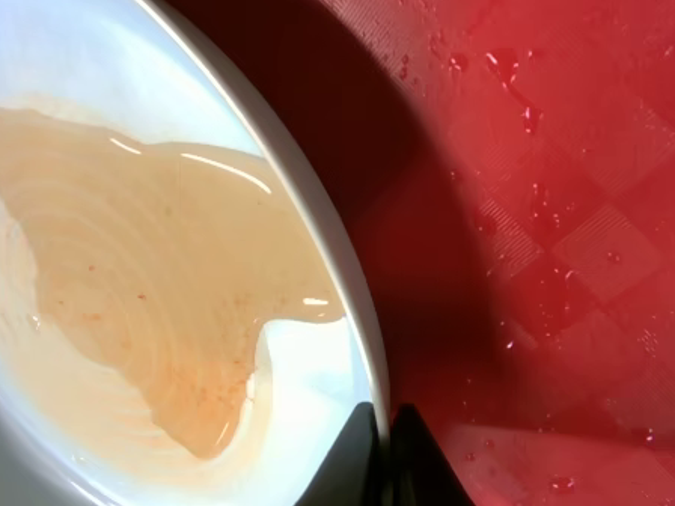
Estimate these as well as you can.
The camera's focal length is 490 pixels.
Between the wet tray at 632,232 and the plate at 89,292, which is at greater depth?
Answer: the plate
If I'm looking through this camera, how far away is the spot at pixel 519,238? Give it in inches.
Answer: 3.1 in
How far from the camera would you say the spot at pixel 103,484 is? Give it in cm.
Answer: 16.2 cm
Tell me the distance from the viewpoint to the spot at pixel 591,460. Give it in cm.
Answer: 8.8 cm
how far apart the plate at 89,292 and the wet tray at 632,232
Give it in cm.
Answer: 12.3 cm
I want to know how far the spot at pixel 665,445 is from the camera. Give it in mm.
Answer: 80 mm
